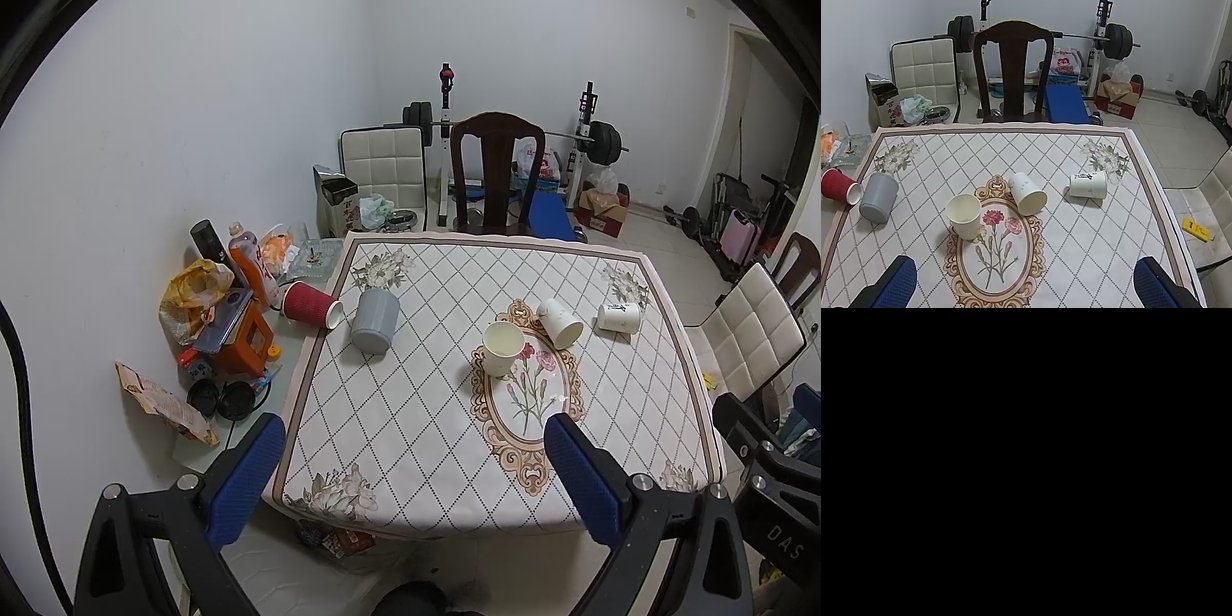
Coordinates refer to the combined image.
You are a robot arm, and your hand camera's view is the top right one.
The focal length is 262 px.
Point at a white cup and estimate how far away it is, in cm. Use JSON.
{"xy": [1027, 193], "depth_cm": 57.6}
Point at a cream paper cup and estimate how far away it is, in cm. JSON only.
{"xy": [964, 215], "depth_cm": 52.9}
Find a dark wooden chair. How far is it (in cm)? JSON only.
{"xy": [1012, 74], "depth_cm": 131.8}
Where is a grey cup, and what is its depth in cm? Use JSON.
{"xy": [879, 196], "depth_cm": 54.9}
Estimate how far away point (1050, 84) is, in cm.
209.5
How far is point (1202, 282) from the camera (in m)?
1.171
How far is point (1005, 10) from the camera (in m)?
1.946
